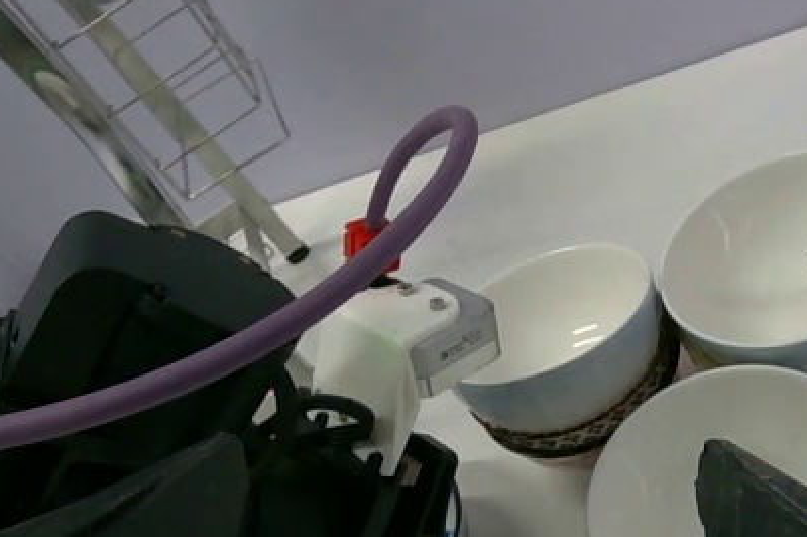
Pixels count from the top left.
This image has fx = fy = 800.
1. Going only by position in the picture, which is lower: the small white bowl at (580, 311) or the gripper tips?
the gripper tips
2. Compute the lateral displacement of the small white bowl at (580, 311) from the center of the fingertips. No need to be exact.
50 mm to the right
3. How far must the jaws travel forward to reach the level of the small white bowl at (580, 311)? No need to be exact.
214 mm
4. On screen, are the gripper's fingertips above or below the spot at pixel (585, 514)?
above
